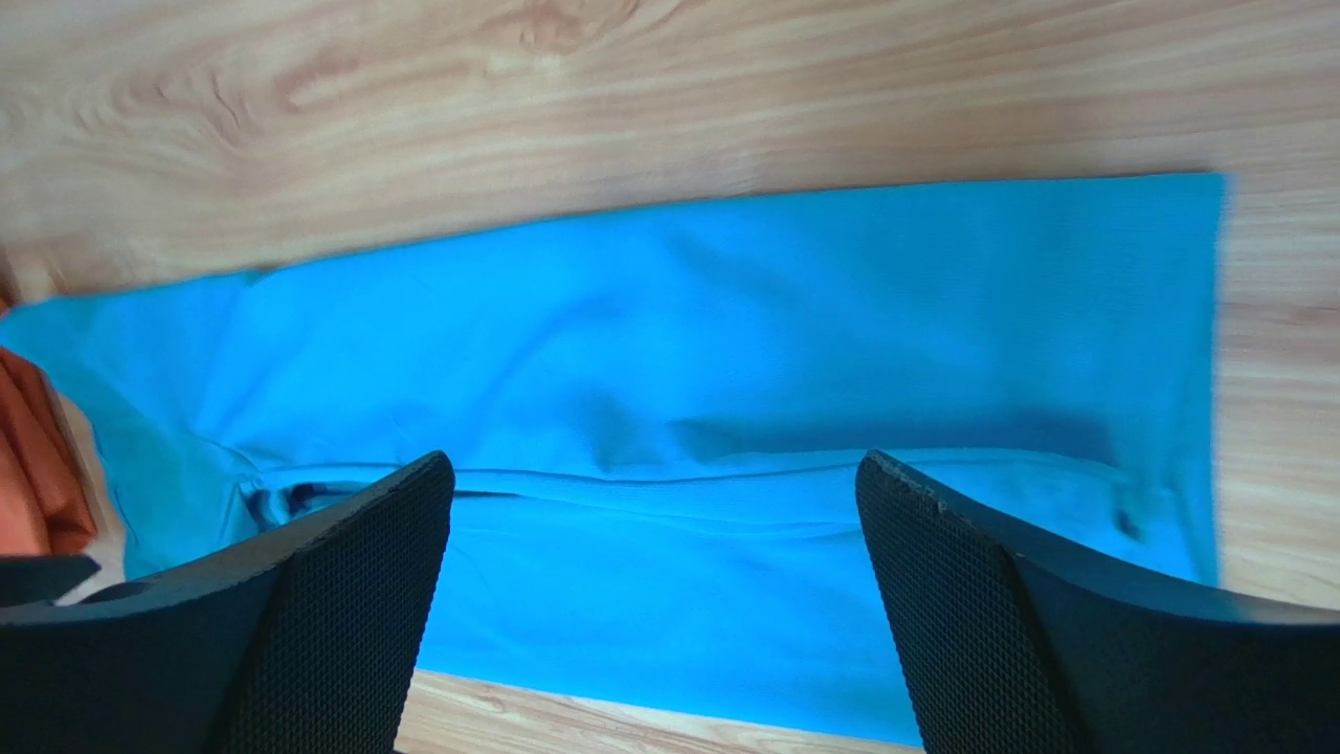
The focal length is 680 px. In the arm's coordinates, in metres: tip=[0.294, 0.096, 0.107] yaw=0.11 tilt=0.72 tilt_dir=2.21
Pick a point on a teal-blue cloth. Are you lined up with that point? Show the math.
Teal-blue cloth: at (653, 362)
Spot straight below the gripper: (770, 356)
Error right in the image: about -0.045 m
Error up in the image: about -0.006 m
Image right, in the arm's axes = (cos(yaw), sin(yaw)) = (cos(0.11), sin(0.11)) = (0.994, 0.110)
Image up, in the arm's axes = (-sin(yaw), cos(yaw)) = (-0.110, 0.994)
Move = error right * image right + error up * image up = -0.045 * (0.994, 0.110) + (-0.006) * (-0.110, 0.994) = (-0.044, -0.011) m
Goal = tip + move = (0.294, 0.096) + (-0.044, -0.011) = (0.250, 0.085) m
Distance to move = sqrt((-0.044)^2 + (-0.011)^2) = 0.045 m
Lined up (within 0.02 m)? 0.045 >= 0.02, so no
